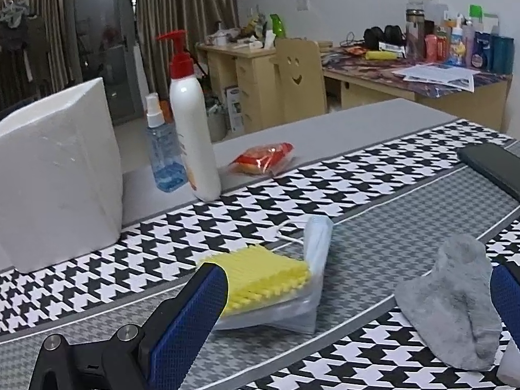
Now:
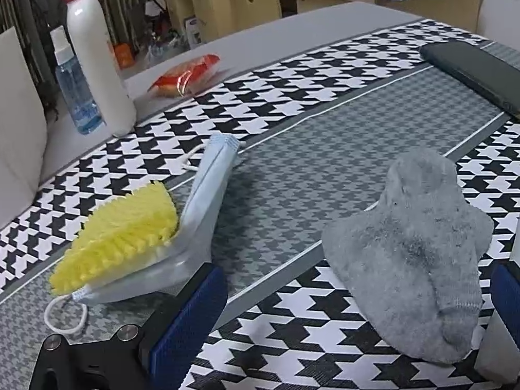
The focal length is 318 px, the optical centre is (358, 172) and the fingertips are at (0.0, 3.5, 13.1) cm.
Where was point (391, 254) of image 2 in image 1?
[443, 302]
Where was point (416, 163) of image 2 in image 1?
[458, 244]
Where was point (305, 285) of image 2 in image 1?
[382, 323]
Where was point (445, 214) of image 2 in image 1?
[480, 275]
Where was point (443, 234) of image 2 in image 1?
[479, 287]
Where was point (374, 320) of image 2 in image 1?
[430, 345]
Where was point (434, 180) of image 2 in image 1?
[470, 256]
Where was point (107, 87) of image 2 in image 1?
[203, 159]
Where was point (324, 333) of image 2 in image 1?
[396, 354]
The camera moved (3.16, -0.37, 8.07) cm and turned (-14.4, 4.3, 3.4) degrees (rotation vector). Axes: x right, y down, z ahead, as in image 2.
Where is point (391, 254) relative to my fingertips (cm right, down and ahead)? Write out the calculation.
Match in image 1: (443, 302)
Lens distortion: too large to triangulate
Estimated depth ≈ 13.6 cm
Right of the camera = (x − centre x) × depth / focal length = (391 − 358) × 13.6 / 318 = 1.4 cm
Down from the camera = (y − centre y) × depth / focal length = (254 − 172) × 13.6 / 318 = 3.5 cm
Offset = (right, down, depth) − fingertips = (1.4, 3.5, 13.6) − (0.0, 3.5, 13.1) = (1.4, 0.0, 0.5) cm
Would the fingertips close on that exact spot? yes
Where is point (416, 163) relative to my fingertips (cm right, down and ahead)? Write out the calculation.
Match in image 1: (458, 244)
Lens distortion: too large to triangulate
Estimated depth ≈ 18.6 cm
Right of the camera = (x − centre x) × depth / focal length = (416 − 358) × 18.6 / 318 = 3.4 cm
Down from the camera = (y − centre y) × depth / focal length = (163 − 172) × 18.6 / 318 = -0.5 cm
Offset = (right, down, depth) − fingertips = (3.4, -0.5, 18.6) − (0.0, 3.5, 13.1) = (3.4, -4.0, 5.5) cm
Would the fingertips close on that exact spot? no
